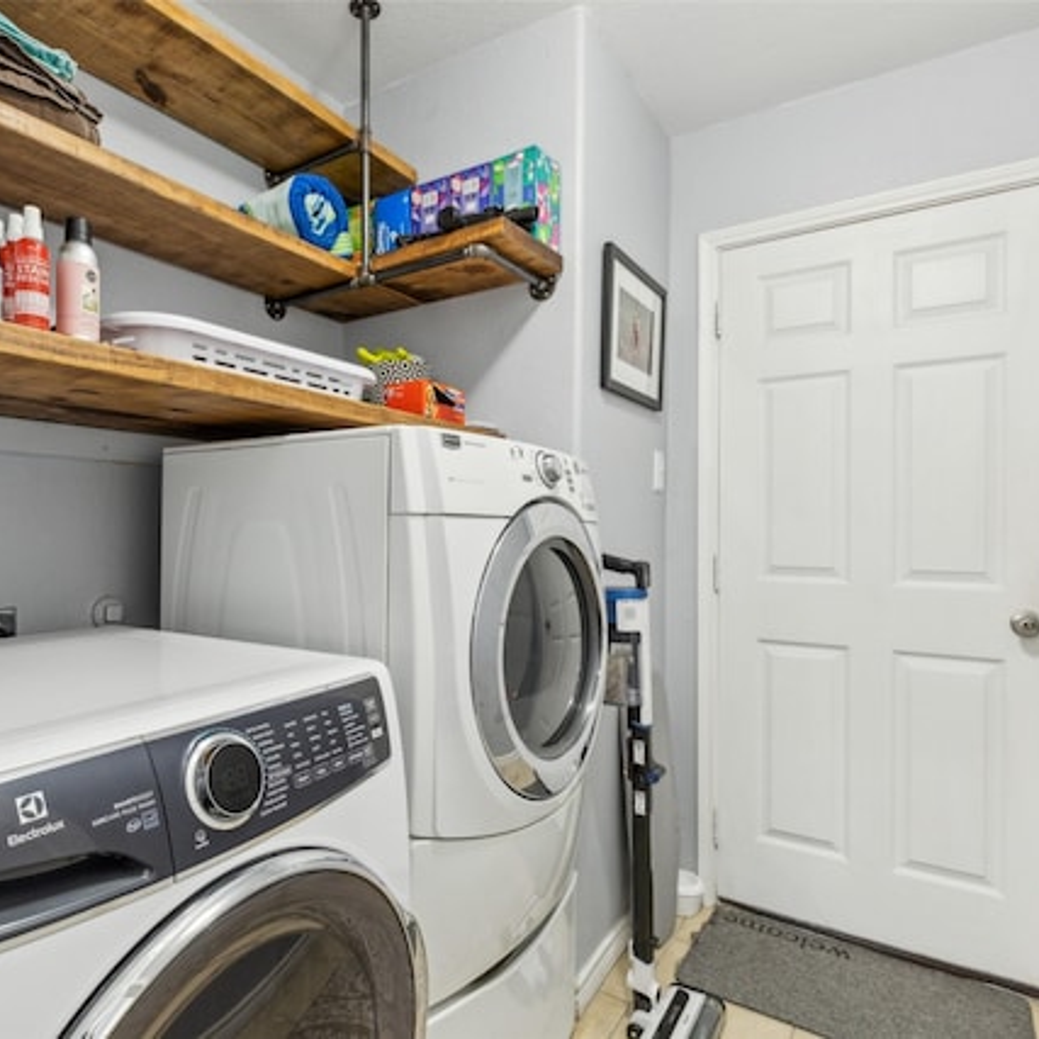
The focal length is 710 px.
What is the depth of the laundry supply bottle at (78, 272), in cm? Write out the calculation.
Edges: (78, 216), (78, 339)
Physical size ≈ 19.2 cm
Size in the image = 339 - 216 = 123 px
Depth = focal length × physical size / size in the image = 710 × 19.2 / 123 = 110.8 cm
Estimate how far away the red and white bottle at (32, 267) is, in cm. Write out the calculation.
Edges: (28, 205), (31, 327)
Physical size ≈ 18.0 cm
Size in the image = √((31 - 28)² + (327 - 205)²) = 122 px
Depth = focal length × physical size / size in the image = 710 × 18.0 / 122 = 104.8 cm
